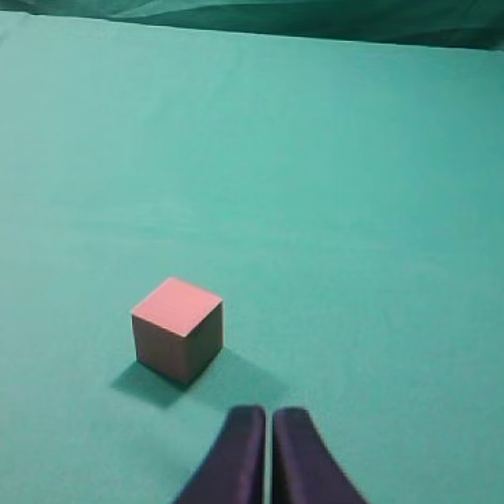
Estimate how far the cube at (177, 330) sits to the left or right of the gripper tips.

Left 3.4 cm

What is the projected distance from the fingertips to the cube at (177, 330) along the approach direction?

15.3 cm

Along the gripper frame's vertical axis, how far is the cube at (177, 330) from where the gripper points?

Down 7.7 cm

